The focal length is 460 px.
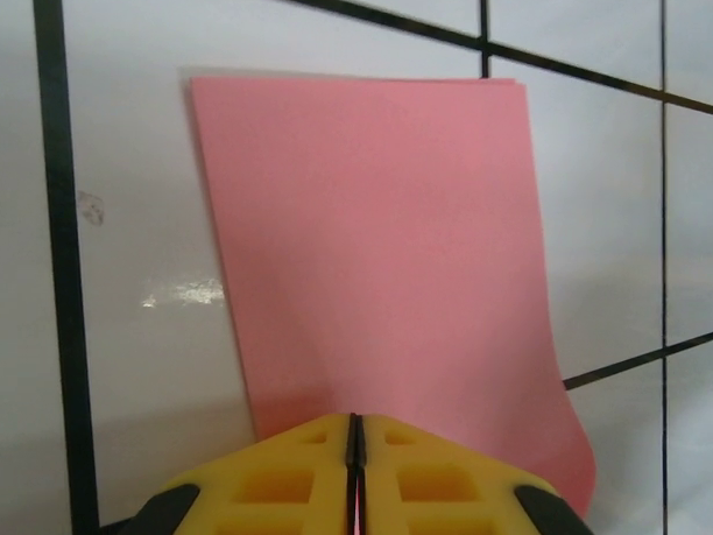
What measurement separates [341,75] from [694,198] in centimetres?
17.5

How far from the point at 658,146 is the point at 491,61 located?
95 mm

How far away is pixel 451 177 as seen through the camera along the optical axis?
119 mm

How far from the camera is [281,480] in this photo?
0.072 metres

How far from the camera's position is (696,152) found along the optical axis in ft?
0.638

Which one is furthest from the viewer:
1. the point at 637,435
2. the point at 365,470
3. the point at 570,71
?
the point at 637,435

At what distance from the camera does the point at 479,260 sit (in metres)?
0.125

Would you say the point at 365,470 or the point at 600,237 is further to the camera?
the point at 600,237

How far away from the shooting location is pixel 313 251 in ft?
0.322

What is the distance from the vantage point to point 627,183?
165mm

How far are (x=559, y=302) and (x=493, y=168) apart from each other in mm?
50

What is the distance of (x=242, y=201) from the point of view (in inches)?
3.53

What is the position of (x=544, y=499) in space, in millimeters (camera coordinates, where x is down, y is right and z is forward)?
(31, 25, 61)

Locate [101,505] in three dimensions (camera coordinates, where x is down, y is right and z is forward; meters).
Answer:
(0.041, -0.044, 0.077)

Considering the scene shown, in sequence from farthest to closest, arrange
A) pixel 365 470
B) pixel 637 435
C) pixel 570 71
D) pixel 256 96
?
1. pixel 637 435
2. pixel 570 71
3. pixel 256 96
4. pixel 365 470

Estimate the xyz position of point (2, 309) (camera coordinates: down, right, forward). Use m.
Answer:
(0.006, -0.054, 0.069)

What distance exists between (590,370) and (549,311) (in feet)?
0.103

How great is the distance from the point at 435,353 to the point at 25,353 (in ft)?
0.282

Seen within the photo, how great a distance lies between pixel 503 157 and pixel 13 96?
11.2cm

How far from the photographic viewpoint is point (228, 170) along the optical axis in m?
0.088

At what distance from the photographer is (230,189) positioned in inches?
3.47

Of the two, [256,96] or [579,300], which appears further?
[579,300]

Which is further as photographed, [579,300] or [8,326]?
[579,300]
